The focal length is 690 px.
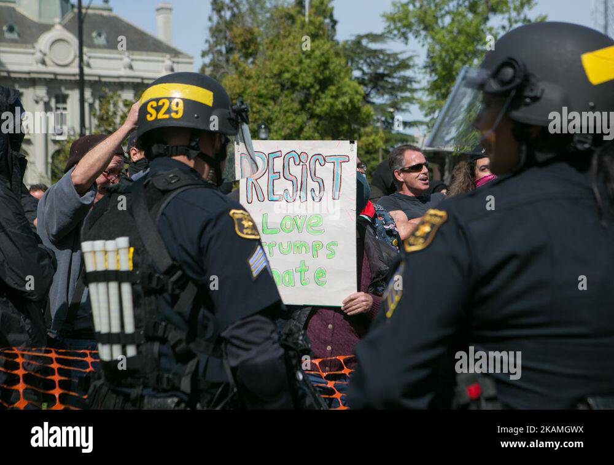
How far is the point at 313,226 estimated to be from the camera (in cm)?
436

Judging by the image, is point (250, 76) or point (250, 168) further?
point (250, 76)

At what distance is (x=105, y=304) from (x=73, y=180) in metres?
1.35

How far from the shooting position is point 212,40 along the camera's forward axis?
36.1m

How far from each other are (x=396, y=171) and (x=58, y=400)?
3293 millimetres

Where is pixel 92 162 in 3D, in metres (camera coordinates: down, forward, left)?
(-0.37, 3.66, 1.13)

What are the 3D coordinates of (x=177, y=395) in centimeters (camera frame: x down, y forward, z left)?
(60, 255, 48)

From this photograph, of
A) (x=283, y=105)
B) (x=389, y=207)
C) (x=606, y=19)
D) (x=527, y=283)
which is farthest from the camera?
(x=606, y=19)

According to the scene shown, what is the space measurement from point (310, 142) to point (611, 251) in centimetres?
274

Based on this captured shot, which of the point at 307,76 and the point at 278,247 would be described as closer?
the point at 278,247

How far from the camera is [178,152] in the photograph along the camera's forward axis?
9.22ft

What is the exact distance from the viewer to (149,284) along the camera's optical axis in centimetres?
253

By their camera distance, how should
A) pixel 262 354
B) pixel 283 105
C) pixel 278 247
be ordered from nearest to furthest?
pixel 262 354, pixel 278 247, pixel 283 105

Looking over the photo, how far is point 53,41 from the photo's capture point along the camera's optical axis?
2244 inches

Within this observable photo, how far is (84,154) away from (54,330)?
3.81 feet

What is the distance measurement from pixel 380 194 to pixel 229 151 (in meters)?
3.92

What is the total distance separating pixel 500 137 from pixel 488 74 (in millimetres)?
188

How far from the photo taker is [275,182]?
4.45 metres

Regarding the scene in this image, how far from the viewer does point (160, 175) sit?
8.80ft

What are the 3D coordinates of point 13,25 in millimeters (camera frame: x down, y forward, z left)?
(-18288, 61344, 25913)

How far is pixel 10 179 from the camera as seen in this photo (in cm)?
390

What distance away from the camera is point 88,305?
3900 millimetres
